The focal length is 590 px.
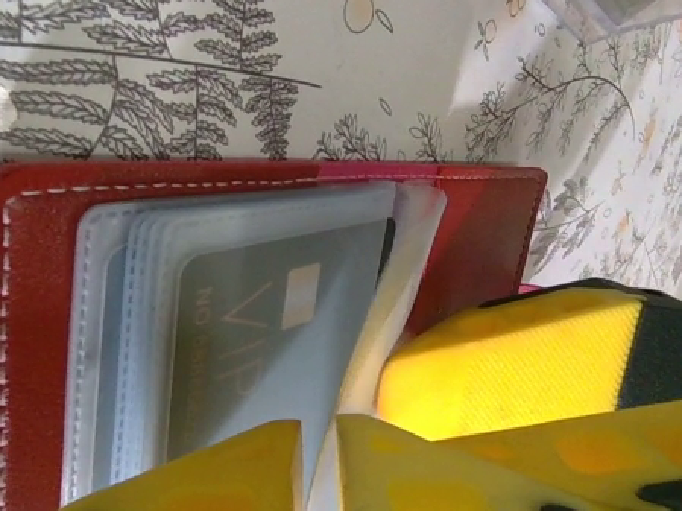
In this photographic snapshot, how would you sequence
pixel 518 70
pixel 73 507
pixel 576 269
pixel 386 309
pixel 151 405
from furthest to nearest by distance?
1. pixel 576 269
2. pixel 518 70
3. pixel 386 309
4. pixel 151 405
5. pixel 73 507

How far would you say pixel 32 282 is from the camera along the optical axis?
7.0 centimetres

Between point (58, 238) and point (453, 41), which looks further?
point (453, 41)

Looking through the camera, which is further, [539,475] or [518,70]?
[518,70]

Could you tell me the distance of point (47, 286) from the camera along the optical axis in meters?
0.072

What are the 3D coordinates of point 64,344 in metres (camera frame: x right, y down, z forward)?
(-0.036, 0.012, 0.076)

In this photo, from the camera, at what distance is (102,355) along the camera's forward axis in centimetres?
8.0

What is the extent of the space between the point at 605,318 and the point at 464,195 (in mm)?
43

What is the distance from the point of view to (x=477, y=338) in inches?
5.44

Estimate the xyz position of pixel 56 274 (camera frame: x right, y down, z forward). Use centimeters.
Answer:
(-3.5, 0.2, 7.2)

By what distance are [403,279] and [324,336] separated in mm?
28

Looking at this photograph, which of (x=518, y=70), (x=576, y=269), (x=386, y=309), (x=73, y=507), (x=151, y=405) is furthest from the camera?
(x=576, y=269)

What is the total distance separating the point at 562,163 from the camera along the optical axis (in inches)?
8.40

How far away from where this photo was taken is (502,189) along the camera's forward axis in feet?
0.532

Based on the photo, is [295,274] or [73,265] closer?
[73,265]

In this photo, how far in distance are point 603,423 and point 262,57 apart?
81 millimetres

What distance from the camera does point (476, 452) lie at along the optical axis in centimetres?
9.7

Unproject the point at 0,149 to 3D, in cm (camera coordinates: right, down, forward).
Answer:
(-4.0, -1.3, 6.7)

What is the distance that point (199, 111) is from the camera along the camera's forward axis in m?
0.088

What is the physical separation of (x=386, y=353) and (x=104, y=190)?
3.22 inches

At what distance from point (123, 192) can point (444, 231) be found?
0.089m

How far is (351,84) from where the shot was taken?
0.113 meters

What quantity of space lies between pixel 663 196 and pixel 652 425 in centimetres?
31.0
